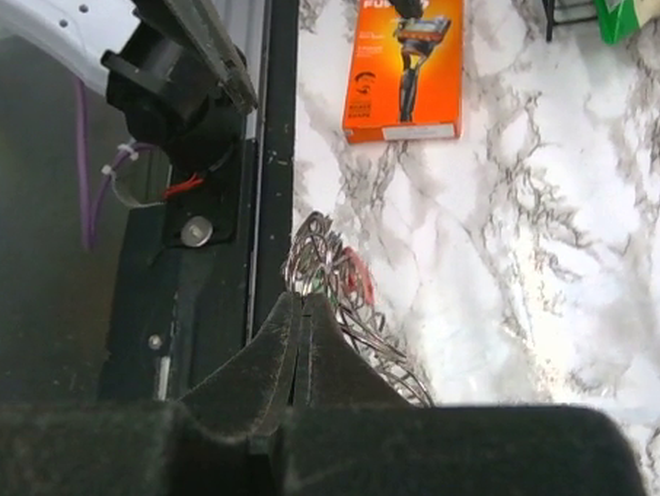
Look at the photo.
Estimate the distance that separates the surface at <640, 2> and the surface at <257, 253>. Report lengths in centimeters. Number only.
36.2
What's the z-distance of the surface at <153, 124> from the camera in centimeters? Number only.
44.3
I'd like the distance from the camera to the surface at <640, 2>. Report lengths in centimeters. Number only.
42.9
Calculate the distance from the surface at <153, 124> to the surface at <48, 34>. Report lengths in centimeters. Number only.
9.6
